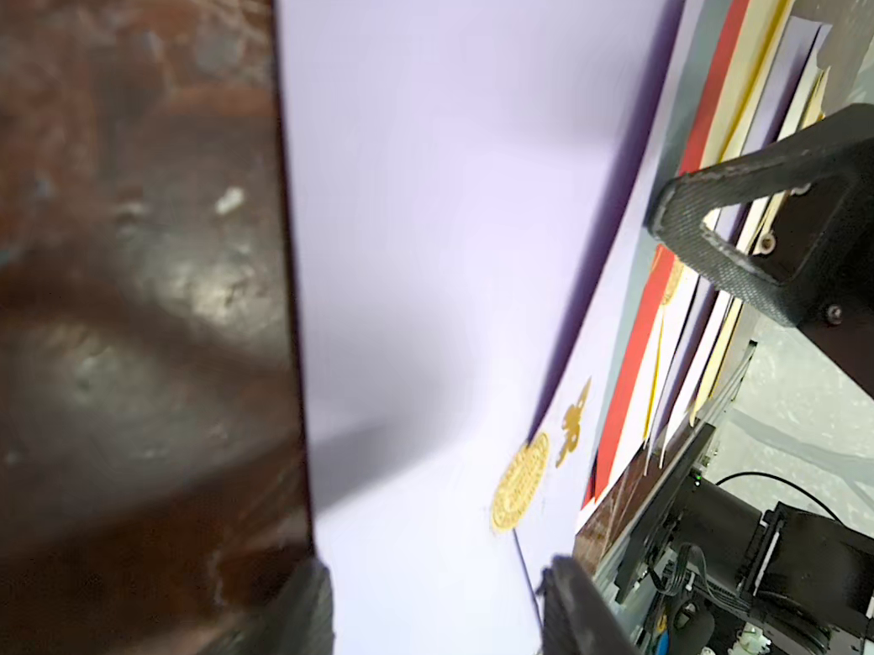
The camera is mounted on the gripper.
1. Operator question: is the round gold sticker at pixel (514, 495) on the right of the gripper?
Yes
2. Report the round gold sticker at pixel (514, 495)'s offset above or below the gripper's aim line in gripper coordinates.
Down 1.4 inches
